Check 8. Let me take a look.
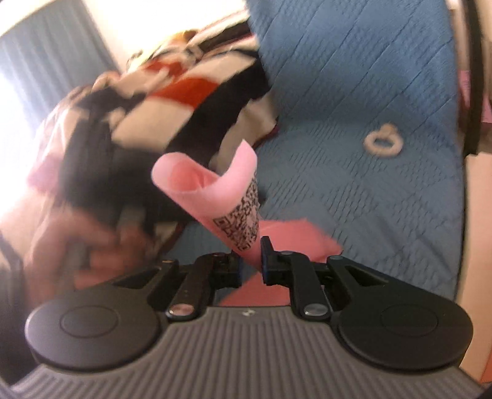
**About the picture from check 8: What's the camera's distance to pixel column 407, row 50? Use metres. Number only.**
0.213

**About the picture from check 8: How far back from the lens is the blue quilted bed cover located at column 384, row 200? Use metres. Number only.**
0.242

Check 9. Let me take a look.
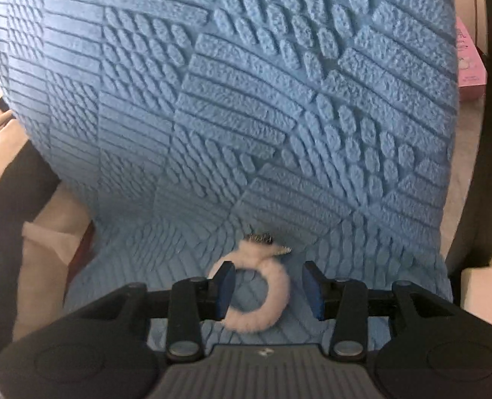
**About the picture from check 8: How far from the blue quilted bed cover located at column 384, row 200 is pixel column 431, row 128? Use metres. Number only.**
0.157

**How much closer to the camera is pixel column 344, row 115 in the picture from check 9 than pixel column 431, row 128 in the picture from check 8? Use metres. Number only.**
0.147

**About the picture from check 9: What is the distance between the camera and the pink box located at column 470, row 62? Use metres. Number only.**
0.552

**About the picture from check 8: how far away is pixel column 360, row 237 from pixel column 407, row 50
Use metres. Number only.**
0.264

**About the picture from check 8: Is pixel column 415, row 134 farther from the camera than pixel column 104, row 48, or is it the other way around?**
pixel column 104, row 48

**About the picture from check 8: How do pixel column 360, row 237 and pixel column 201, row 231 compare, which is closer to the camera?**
pixel column 360, row 237

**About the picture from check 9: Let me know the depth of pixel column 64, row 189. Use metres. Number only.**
0.275

